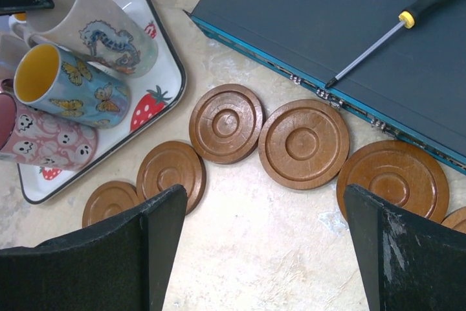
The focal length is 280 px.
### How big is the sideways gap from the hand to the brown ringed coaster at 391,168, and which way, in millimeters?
right: 132

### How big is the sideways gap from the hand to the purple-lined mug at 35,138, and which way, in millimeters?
left: 303

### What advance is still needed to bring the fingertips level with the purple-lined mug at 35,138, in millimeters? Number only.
167

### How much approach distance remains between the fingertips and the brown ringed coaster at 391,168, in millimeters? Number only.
97

